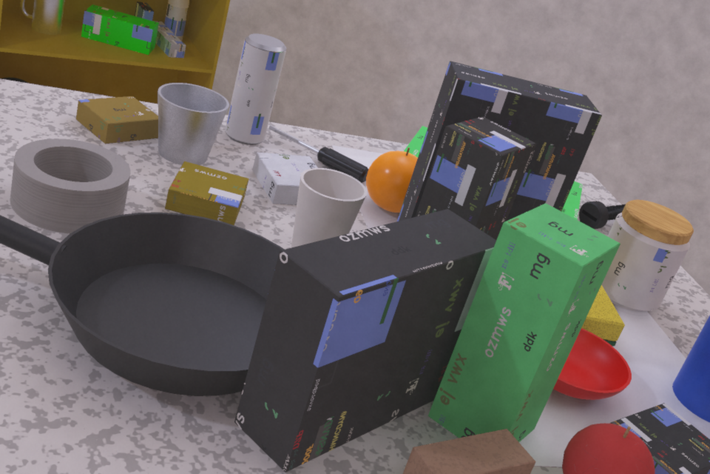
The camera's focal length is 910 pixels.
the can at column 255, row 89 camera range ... 1.14 m
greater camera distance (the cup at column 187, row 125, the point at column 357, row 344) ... The cup at column 187, row 125
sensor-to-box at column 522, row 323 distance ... 0.71 m
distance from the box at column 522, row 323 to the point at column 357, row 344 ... 0.14 m
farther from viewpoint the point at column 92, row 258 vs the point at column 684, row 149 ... The point at column 684, row 149
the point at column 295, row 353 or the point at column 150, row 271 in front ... The point at column 295, row 353
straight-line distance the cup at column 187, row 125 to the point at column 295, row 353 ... 0.48 m
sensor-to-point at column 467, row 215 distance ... 0.86 m
